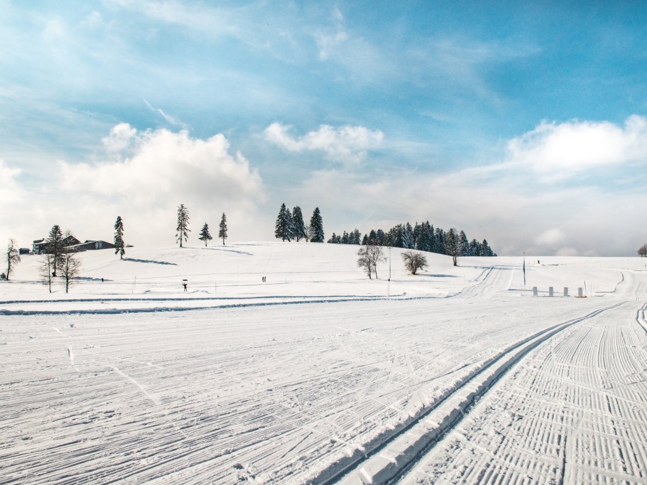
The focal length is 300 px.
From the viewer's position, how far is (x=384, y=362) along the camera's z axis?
218 inches

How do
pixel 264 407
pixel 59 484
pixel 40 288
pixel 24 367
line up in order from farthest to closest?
pixel 40 288, pixel 24 367, pixel 264 407, pixel 59 484

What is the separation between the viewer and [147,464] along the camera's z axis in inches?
99.1

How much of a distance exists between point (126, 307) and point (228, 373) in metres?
8.77

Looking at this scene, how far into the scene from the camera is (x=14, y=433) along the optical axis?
2.92 meters

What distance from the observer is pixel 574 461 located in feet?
9.02

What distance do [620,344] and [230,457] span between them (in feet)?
33.5

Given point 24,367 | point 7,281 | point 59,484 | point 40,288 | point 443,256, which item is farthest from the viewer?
point 443,256

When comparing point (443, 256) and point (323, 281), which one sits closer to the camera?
point (323, 281)

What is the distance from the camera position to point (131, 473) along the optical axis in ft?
7.86

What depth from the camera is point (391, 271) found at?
187ft

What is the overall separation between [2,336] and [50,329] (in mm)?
856

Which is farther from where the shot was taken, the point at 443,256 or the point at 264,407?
the point at 443,256

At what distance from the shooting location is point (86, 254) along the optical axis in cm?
6912

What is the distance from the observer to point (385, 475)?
97.2 inches

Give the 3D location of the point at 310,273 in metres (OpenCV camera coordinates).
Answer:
(-2.16, 5.23, 49.81)

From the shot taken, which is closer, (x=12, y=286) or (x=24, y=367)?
(x=24, y=367)

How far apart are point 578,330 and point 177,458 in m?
12.1

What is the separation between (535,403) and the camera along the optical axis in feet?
13.0

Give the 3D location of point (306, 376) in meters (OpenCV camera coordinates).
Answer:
(-0.27, 2.10, 4.68)

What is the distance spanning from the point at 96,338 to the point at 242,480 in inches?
244

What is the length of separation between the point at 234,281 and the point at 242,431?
37.4 metres

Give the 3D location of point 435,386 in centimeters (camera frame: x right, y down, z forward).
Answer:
(162, 209, 434)
